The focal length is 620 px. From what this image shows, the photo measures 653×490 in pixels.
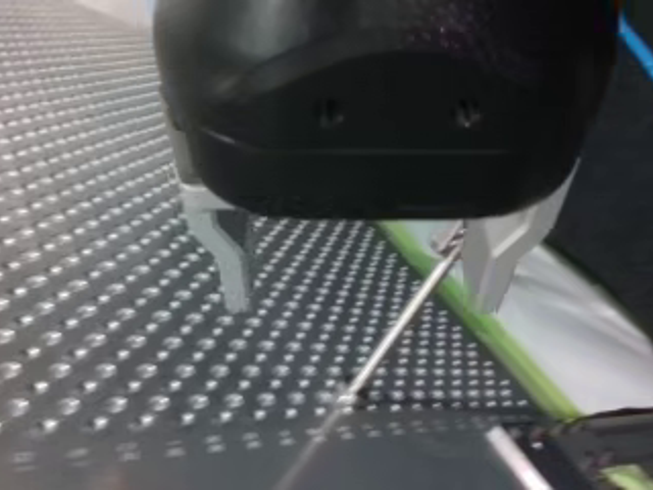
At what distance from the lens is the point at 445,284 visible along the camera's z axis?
0.582 metres

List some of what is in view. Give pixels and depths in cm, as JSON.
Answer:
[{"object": "thin metal post", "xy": [396, 327], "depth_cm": 33.2}]

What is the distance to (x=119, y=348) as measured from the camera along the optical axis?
11.48 inches

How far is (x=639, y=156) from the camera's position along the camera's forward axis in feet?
2.942

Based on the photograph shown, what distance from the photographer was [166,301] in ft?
1.117

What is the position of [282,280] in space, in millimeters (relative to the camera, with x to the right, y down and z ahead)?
(-31, 25, 429)

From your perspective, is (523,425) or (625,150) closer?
(523,425)

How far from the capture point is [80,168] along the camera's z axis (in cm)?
42.1

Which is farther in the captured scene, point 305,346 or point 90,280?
point 305,346

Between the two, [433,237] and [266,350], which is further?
[433,237]

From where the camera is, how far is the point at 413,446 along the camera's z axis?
34.6cm

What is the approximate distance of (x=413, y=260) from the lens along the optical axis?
593 millimetres

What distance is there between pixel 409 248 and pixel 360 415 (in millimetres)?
298

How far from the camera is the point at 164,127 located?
55.9cm

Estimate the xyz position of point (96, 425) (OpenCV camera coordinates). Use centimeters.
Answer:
(-9.3, 7.3, 24.8)

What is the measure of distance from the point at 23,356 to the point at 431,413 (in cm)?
23.7

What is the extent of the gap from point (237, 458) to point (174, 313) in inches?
3.78

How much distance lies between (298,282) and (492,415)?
16.1cm
